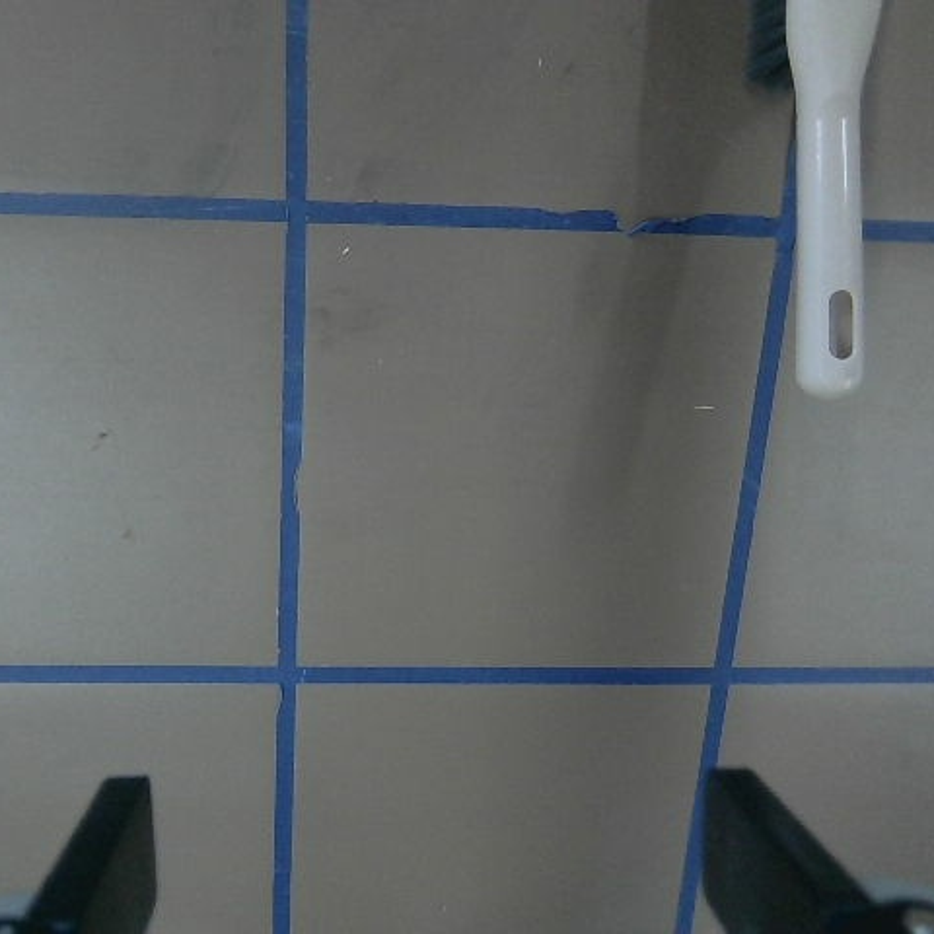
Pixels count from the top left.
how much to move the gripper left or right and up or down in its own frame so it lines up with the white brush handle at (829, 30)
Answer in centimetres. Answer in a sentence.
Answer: It's 17.8 centimetres right and 21.5 centimetres up in the gripper's frame.
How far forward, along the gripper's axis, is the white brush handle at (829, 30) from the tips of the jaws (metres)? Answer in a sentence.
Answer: Projected onto the approach axis, the distance from the fingertips to the white brush handle at (829, 30) comes to 0.221 metres.
